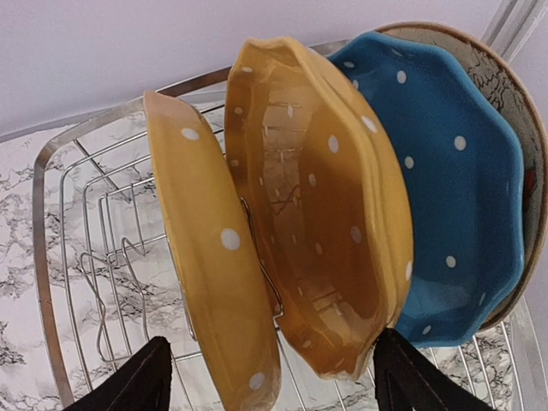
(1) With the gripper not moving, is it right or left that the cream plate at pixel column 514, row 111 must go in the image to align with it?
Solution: left
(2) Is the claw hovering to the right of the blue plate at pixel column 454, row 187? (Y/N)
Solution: N
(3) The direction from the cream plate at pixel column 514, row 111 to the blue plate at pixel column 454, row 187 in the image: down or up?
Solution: down
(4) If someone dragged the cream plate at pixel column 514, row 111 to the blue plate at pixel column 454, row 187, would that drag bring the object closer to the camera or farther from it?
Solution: farther
